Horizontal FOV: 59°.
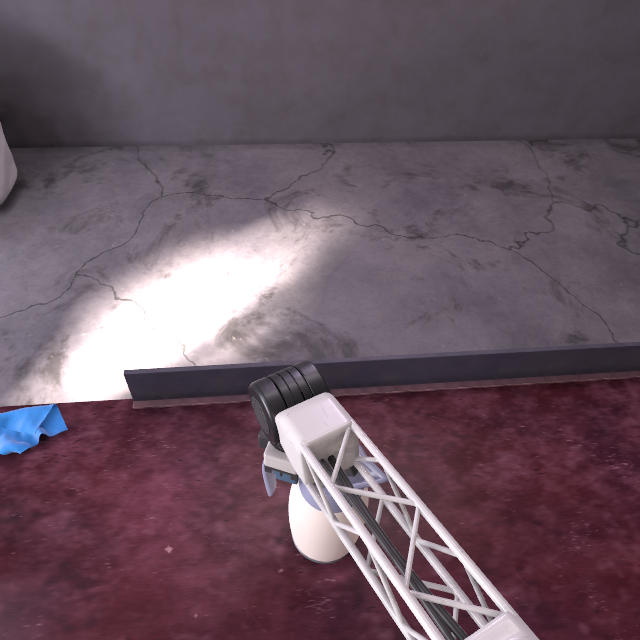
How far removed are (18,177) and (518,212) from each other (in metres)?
2.526

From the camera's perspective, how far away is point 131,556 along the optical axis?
1.047 metres

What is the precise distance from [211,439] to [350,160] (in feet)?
7.309

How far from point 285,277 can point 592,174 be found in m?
1.863

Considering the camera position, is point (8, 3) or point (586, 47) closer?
point (8, 3)

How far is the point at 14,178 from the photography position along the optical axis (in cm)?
276.8

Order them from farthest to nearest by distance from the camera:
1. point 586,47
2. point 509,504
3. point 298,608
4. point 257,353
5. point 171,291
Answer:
point 586,47 → point 171,291 → point 257,353 → point 509,504 → point 298,608

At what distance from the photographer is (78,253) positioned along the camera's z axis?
2532 millimetres

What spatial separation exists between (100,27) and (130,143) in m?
0.604

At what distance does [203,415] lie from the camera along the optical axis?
124.4cm

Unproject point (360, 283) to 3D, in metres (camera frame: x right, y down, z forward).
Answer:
(0.178, -0.161, 2.497)

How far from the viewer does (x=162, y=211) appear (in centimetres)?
274.3

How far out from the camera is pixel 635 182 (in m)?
3.088

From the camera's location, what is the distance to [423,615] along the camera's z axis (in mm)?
505

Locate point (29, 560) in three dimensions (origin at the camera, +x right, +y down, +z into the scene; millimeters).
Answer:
(-529, 438, 1034)

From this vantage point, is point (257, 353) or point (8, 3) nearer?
point (257, 353)

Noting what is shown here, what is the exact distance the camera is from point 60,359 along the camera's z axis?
2.162 m

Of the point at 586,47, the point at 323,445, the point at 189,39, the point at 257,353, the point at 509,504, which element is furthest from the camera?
the point at 586,47

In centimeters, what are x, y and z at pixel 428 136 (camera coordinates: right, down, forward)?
(61.5, -104.1, 322.1)

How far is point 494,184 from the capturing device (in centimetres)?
301.4

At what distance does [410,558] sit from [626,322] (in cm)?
224.8

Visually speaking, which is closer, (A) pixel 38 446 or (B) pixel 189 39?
(A) pixel 38 446

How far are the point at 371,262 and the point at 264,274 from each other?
19.29 inches
